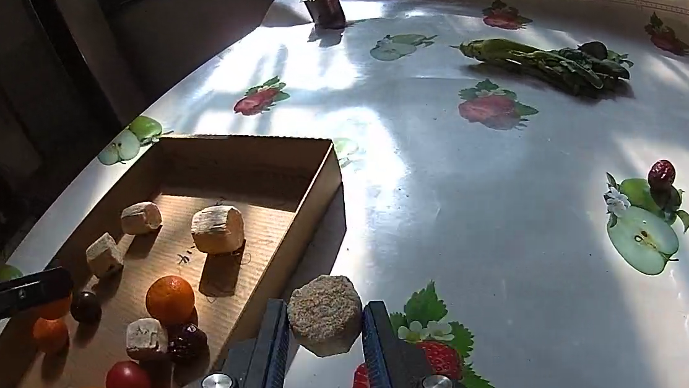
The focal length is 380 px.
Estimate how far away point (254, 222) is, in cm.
28.3
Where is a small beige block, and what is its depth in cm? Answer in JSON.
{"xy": [218, 227], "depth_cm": 24.6}
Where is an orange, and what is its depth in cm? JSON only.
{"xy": [170, 299], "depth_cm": 21.9}
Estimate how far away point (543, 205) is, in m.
0.227
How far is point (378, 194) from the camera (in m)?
0.275
